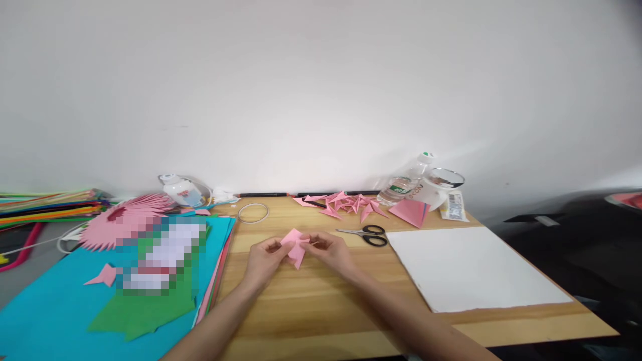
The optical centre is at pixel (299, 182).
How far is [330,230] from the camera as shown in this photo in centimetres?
39.9

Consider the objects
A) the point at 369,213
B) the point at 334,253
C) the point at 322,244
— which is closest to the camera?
the point at 334,253

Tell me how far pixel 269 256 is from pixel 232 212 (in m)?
0.229

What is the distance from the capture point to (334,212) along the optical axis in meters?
0.445

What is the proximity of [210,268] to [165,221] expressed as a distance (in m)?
0.239

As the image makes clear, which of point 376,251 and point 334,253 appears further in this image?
point 376,251

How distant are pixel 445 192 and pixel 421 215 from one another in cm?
9.4

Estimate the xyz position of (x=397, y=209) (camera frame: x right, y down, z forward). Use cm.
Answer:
(28.2, 10.4, 46.0)

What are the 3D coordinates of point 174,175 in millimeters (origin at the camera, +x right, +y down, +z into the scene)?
(-289, -20, 366)

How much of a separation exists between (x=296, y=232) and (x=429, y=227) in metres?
0.353

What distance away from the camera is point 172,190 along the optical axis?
378 mm

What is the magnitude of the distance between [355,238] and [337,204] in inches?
5.14

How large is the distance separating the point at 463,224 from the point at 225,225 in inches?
24.25

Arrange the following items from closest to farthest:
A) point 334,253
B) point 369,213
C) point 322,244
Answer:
point 334,253, point 322,244, point 369,213

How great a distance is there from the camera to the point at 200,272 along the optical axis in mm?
305

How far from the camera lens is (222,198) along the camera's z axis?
1.508ft

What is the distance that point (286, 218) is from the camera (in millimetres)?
429

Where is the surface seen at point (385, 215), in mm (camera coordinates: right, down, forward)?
(236, 125, 443)

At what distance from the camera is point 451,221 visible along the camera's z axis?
1.418ft

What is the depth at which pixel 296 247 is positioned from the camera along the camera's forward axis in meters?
0.318

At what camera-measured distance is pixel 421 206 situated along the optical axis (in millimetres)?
411

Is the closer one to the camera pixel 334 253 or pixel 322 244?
pixel 334 253
